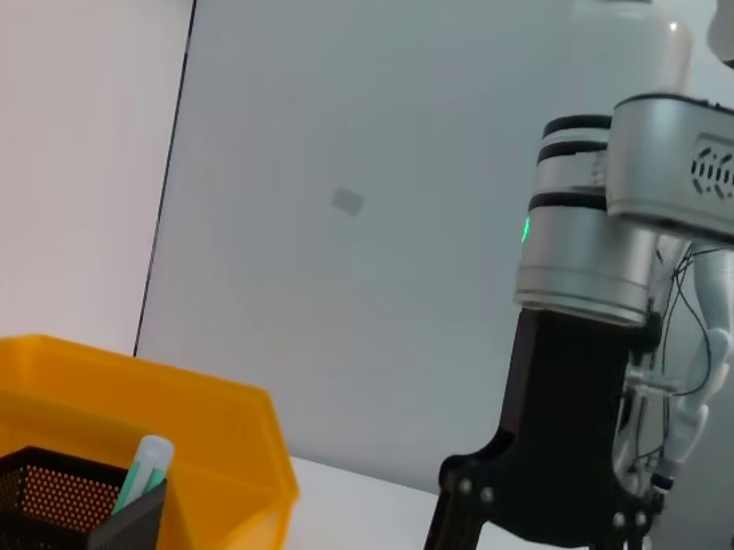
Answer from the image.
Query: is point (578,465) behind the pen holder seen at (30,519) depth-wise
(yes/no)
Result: Yes.
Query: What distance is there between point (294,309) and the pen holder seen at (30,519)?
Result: Point (294,309) and the pen holder seen at (30,519) sit about 534mm from each other.
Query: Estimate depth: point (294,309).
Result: Seen from the camera, point (294,309) lies at a depth of 830mm.
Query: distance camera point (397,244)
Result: The range from the camera to point (397,244) is 810mm.
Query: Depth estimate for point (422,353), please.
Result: The camera sees point (422,353) at a depth of 808mm.
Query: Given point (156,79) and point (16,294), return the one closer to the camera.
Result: From the camera's viewpoint, the closer of point (156,79) and point (16,294) is point (16,294).
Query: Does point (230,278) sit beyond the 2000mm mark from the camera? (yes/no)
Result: No.
